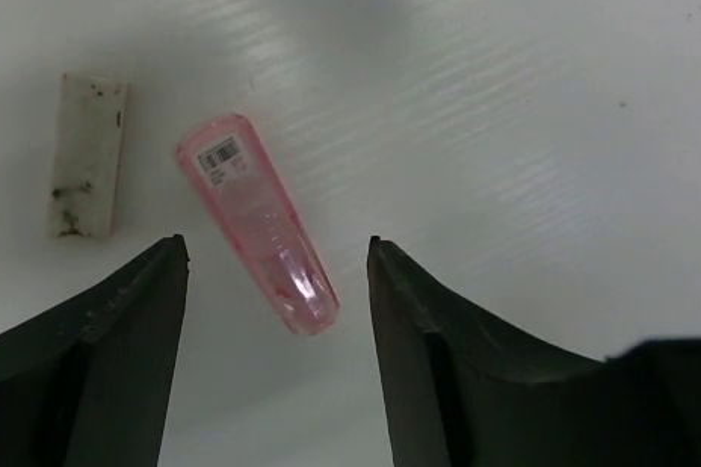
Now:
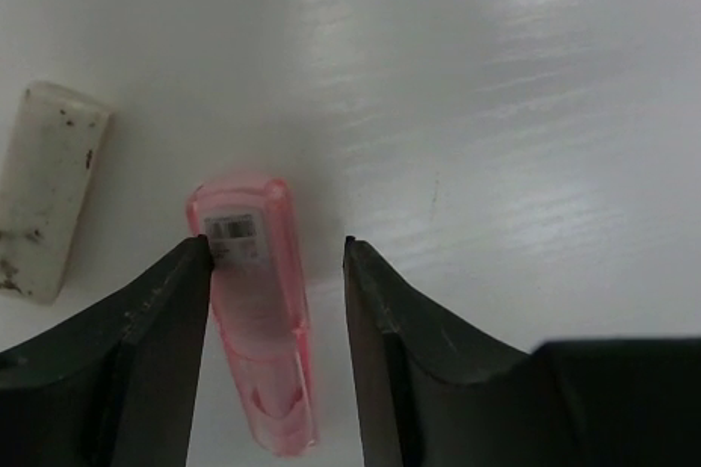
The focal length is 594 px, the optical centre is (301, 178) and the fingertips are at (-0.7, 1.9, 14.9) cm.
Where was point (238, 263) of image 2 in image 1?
[234, 178]
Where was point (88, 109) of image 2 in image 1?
[111, 81]
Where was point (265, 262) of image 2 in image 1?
[253, 170]
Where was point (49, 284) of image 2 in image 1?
[103, 226]
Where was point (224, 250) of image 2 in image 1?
[220, 174]
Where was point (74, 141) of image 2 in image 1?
[105, 107]
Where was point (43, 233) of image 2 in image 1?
[92, 184]
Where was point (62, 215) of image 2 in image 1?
[105, 167]
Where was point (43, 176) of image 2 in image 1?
[86, 138]
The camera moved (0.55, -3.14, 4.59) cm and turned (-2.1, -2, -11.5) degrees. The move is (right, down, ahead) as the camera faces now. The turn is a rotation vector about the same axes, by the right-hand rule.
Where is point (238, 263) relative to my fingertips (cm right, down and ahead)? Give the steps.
Same point in image 1: (234, 178)
Lens distortion: small
Corrected for the turn = (234, 178) rotated by (2.1, 2, 11.5) degrees = (258, 145)
Shift in y = 145 - 263 = -118 px
Pixels from centre = 145 - 178 = -33 px
Depth = (focal length * move down - pixels from centre * move ahead) / shift = (594 * (-3.14) - (-33) * 4.59) / (-118) = (-1865.16 - (-151.47)) / (-118) = -1713.69 / (-118) = 14.5 cm
Right of the camera = (x - centre x) * depth / focal length = (238 - 301) * 14.5 / 594 = -1.5 cm
Down from the camera = (y - centre y) * depth / focal length = (263 - 178) * 14.5 / 594 = 2.1 cm
Offset = (right, down, depth) - fingertips = (-1.5, 2.1, 14.5) - (-0.7, 1.9, 14.9) = (-0.8, 0.2, -0.4) cm
Between the fingers? yes
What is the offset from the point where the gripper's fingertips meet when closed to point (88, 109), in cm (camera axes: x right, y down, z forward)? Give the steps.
Same point in image 1: (111, 81)
Lens distortion: small
Corrected for the turn = (111, 81) rotated by (2.1, 2, 11.5) degrees = (157, 26)
Shift in y = 26 - 109 = -83 px
Pixels from centre = 26 - 178 = -152 px
Depth = (focal length * move down - pixels from centre * move ahead) / shift = (594 * (-3.14) - (-152) * 4.59) / (-83) = (-1865.16 - (-697.68)) / (-83) = -1167.48 / (-83) = 14.1 cm
Right of the camera = (x - centre x) * depth / focal length = (88 - 301) * 14.1 / 594 = -5.1 cm
Down from the camera = (y - centre y) * depth / focal length = (109 - 178) * 14.1 / 594 = -1.6 cm
Offset = (right, down, depth) - fingertips = (-5.1, -1.6, 14.1) - (-0.7, 1.9, 14.9) = (-4.4, -3.5, -0.8) cm
Between the fingers? no
